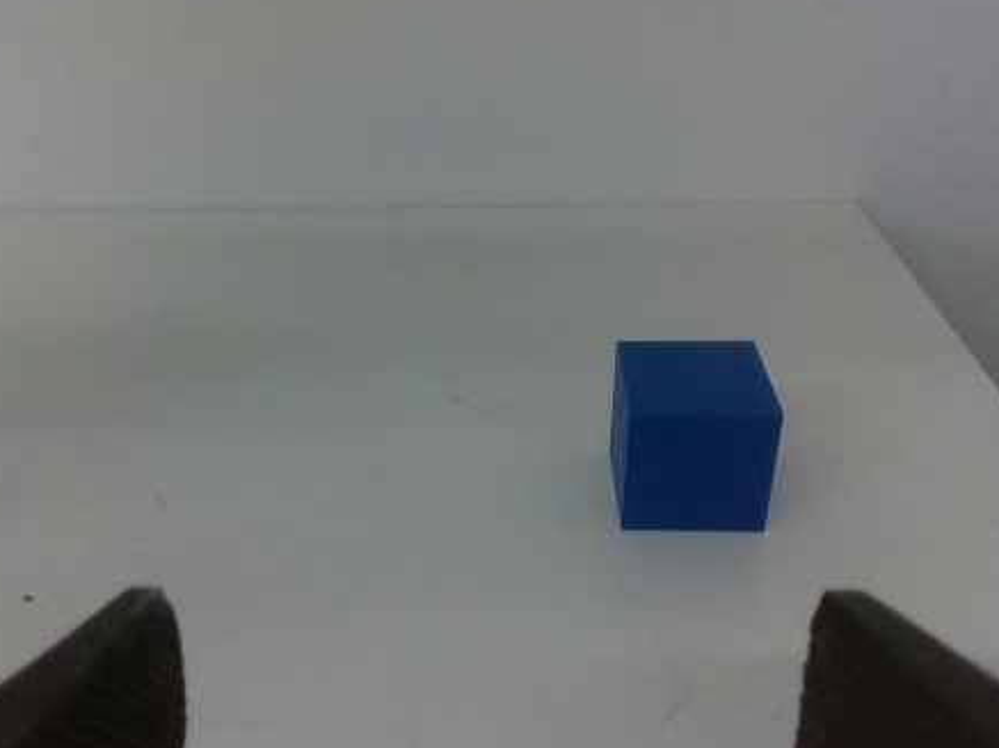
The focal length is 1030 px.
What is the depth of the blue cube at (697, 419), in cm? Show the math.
Real span ≈ 6.9 cm
Edges: (697, 341), (697, 529)
Span in the image = 529 − 341 = 188 px
Distance = focal length × real span ÷ span in the image = 1030 × 6.9 ÷ 188 = 37.8 cm
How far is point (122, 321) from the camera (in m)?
0.520
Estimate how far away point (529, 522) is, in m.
0.383
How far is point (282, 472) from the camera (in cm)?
41.2
